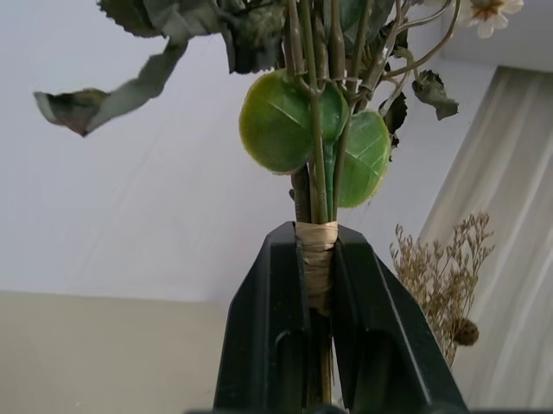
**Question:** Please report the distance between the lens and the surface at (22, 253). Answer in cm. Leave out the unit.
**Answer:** 48.7

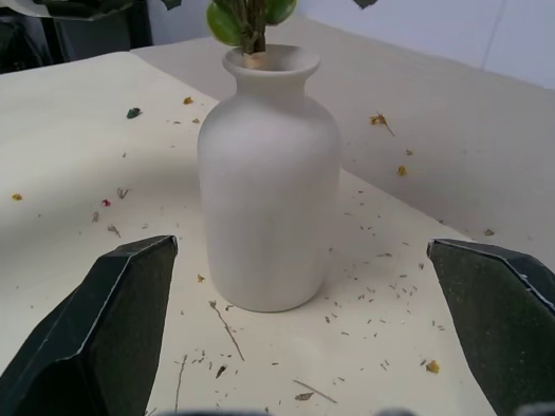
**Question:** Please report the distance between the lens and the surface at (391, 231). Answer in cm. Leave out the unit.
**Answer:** 31.4

